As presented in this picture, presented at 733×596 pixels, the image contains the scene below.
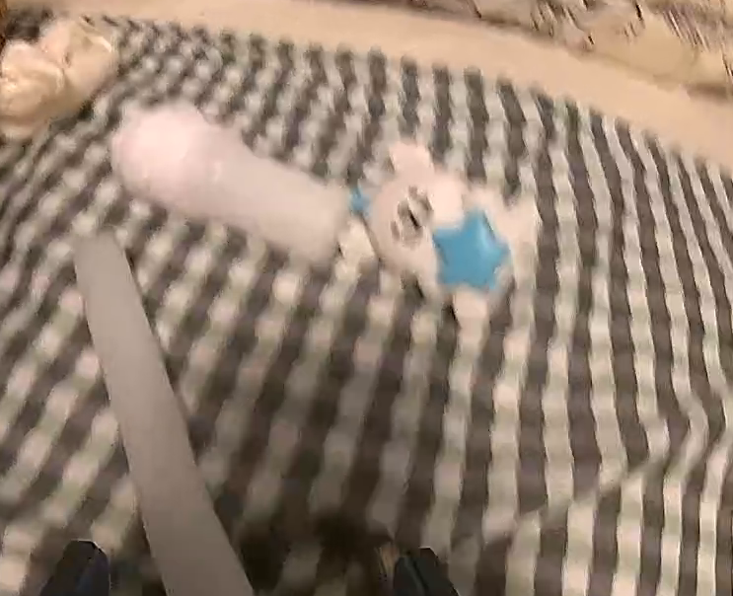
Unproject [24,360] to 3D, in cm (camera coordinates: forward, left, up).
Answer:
(19.3, 12.2, -2.0)

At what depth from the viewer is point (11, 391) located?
7.24 inches

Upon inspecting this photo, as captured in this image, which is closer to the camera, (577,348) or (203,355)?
(203,355)

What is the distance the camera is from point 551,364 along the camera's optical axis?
227mm

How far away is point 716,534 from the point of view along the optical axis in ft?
0.619

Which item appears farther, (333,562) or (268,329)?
(268,329)

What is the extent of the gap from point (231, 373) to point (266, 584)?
2.97 inches

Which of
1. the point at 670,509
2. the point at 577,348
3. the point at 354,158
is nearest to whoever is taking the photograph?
the point at 670,509

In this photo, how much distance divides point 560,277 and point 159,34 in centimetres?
28.0

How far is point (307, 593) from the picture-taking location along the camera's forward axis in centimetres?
15.9

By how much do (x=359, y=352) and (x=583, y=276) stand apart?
107mm

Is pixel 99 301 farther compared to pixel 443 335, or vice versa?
pixel 443 335

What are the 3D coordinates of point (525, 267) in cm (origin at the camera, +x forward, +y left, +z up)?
(25.4, -6.8, 1.4)

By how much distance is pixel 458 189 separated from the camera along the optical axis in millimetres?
220

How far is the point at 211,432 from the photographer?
189 mm

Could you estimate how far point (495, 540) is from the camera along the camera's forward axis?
0.177 m

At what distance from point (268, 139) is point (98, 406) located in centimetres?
15.9

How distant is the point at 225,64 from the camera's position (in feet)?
1.089

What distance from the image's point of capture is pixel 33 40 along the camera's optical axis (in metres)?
0.336

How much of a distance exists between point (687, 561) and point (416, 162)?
178 millimetres

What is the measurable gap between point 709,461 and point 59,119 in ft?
1.088

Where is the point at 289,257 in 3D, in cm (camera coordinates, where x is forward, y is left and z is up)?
(24.3, 3.0, 1.6)

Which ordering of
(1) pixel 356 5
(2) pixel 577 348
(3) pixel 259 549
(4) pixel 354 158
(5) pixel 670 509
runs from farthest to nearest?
(1) pixel 356 5
(4) pixel 354 158
(2) pixel 577 348
(5) pixel 670 509
(3) pixel 259 549
